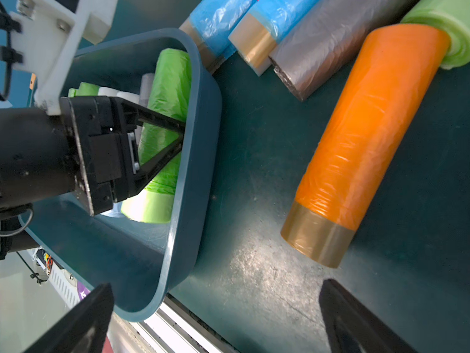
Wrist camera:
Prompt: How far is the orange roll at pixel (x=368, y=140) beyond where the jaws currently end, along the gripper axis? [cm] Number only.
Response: 6.5

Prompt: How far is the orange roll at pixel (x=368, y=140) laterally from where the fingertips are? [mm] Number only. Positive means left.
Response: -95

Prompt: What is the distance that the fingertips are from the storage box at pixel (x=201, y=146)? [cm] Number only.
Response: 12.1

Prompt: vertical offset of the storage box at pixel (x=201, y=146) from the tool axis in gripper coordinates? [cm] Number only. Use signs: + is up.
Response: 2.9

